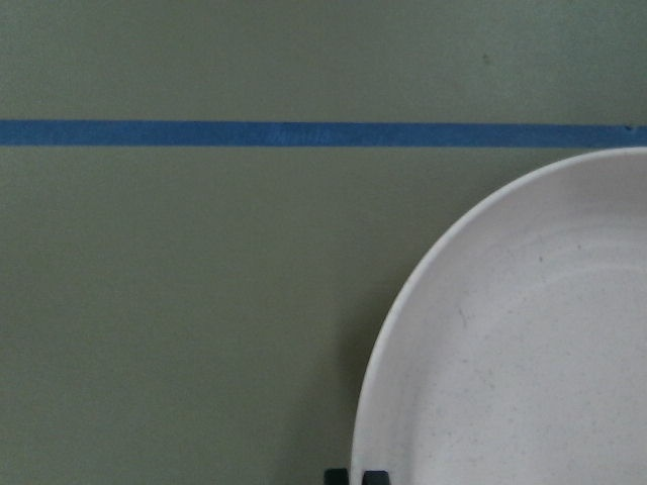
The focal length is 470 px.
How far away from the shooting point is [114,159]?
0.176 meters

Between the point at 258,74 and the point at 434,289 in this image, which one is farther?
the point at 258,74

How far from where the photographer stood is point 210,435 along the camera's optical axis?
0.168 meters

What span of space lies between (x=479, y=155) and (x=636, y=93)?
0.249ft

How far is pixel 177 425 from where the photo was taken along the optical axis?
0.168 metres

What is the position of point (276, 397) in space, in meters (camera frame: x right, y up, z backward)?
(-0.017, -0.056, -0.171)

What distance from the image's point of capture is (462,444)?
0.543 ft

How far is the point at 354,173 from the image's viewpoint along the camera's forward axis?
184mm

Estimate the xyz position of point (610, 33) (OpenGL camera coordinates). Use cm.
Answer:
(12.3, 9.1, -20.1)

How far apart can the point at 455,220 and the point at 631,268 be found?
0.226 ft

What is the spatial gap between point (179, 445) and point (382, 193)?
11.9cm

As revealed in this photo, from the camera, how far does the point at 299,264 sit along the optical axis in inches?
7.00

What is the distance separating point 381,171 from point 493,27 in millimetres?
79

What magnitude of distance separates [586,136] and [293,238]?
12.9cm

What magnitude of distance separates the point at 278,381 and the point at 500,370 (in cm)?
8.1

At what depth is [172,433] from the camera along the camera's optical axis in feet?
0.548

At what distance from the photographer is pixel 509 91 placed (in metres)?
0.193

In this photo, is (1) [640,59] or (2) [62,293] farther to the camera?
(1) [640,59]

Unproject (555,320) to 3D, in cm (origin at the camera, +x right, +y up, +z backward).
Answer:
(8.6, -2.8, -17.5)

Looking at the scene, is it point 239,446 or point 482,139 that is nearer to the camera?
point 239,446

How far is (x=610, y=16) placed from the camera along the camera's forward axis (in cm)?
20.2
